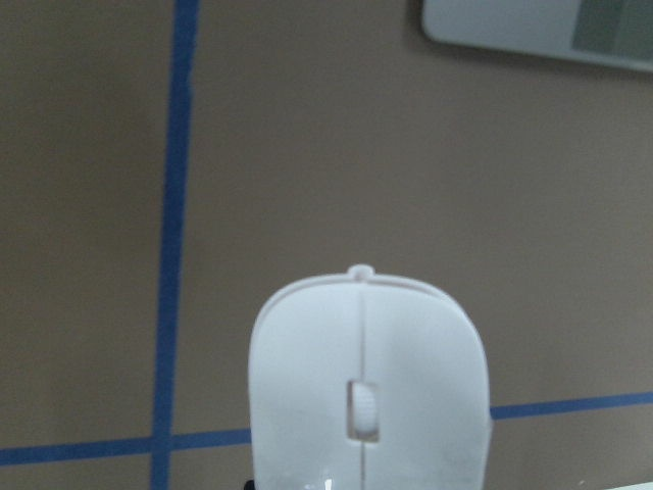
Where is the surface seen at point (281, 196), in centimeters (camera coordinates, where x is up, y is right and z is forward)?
(2.5, -2.3, 23.6)

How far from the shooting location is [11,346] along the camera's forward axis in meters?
0.22

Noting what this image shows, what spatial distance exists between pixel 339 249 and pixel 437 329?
5.60 inches

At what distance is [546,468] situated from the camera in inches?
14.15

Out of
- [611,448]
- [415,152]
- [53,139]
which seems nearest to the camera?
[53,139]

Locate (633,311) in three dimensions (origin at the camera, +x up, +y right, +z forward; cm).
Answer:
(-4.6, 21.6, 33.2)

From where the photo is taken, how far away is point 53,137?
7.74 inches

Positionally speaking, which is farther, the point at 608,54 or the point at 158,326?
the point at 608,54

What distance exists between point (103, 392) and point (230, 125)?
0.15m

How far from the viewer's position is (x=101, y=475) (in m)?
0.25

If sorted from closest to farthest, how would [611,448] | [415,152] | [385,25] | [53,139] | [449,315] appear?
[449,315], [53,139], [385,25], [415,152], [611,448]

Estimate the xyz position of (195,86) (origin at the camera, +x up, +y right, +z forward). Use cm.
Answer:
(7.1, -5.8, 21.0)

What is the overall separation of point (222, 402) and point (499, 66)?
23.0 centimetres

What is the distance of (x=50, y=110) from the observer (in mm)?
193

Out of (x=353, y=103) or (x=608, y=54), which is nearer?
(x=353, y=103)

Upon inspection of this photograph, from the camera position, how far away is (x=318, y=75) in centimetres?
22.3

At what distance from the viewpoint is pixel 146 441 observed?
25.4 centimetres

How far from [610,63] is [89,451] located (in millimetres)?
352

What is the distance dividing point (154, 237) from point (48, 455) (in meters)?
0.13

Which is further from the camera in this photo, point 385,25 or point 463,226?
point 463,226

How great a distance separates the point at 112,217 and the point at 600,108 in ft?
0.88

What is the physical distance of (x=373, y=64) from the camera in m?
0.23

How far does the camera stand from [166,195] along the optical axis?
0.724 ft
